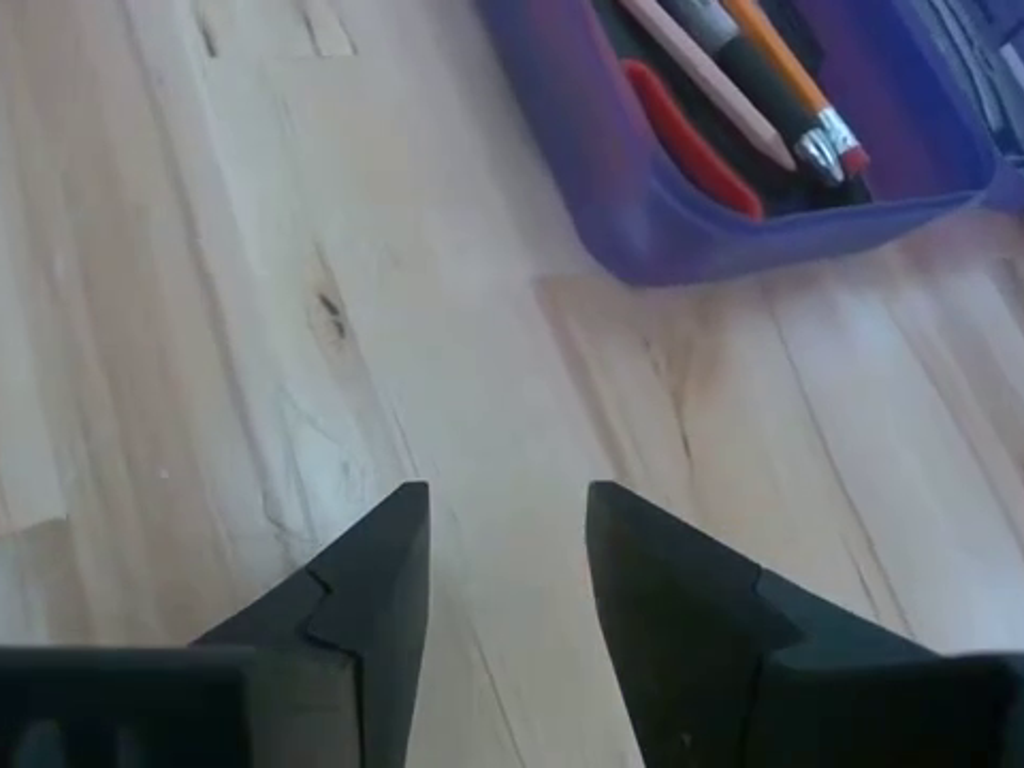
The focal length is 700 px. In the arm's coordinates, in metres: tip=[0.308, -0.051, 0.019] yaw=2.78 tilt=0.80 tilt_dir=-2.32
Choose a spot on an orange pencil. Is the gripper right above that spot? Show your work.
Orange pencil: pixel (841, 141)
Where the gripper would land: (431, 540)
Error right in the picture: about 0.112 m
Error up in the picture: about 0.113 m
Picture right, in the arm's axes = (cos(yaw), sin(yaw)) = (cos(2.78), sin(2.78)) = (-0.935, 0.354)
Picture up, in the arm's axes = (-sin(yaw), cos(yaw)) = (-0.354, -0.935)
Move = error right * picture right + error up * picture up = 0.112 * (-0.935, 0.354) + 0.113 * (-0.354, -0.935) = (-0.145, -0.066) m
Goal = tip + move = (0.308, -0.051) + (-0.145, -0.066) = (0.163, -0.117) m
Distance to move = sqrt((-0.145)^2 + (-0.066)^2) = 0.159 m
Lined up (within 0.02 m)? 0.159 >= 0.02, so no
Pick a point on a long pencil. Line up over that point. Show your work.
Long pencil: pixel (690, 56)
Where the gripper would land: (431, 540)
Error right in the picture: about 0.072 m
Error up in the picture: about 0.141 m
Picture right, in the arm's axes = (cos(yaw), sin(yaw)) = (cos(2.78), sin(2.78)) = (-0.935, 0.354)
Picture up, in the arm's axes = (-sin(yaw), cos(yaw)) = (-0.354, -0.935)
Move = error right * picture right + error up * picture up = 0.072 * (-0.935, 0.354) + 0.141 * (-0.354, -0.935) = (-0.117, -0.106) m
Goal = tip + move = (0.308, -0.051) + (-0.117, -0.106) = (0.191, -0.157) m
Distance to move = sqrt((-0.117)^2 + (-0.106)^2) = 0.158 m
Lined up before the move (within 0.02 m)? 0.158 >= 0.02, so no
